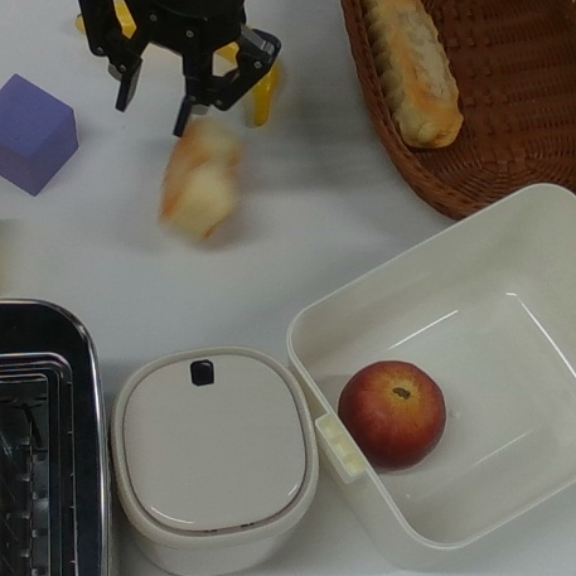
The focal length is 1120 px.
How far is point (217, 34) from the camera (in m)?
0.720
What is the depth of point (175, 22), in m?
0.725
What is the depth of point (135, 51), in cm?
74.7
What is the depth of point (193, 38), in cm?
71.9
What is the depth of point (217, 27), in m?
0.716
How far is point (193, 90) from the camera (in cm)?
76.2
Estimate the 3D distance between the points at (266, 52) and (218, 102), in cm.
5.4
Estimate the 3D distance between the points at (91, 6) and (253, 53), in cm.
11.2
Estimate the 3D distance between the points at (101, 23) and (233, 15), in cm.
9.5
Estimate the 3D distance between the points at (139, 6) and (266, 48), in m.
0.087
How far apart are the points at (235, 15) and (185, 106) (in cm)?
9.0
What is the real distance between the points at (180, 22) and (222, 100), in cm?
6.3
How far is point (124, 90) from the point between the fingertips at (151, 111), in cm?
3.1
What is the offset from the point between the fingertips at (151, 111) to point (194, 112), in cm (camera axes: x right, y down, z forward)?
3.1, 0.5, -2.3
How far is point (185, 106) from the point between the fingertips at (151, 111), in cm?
4.0
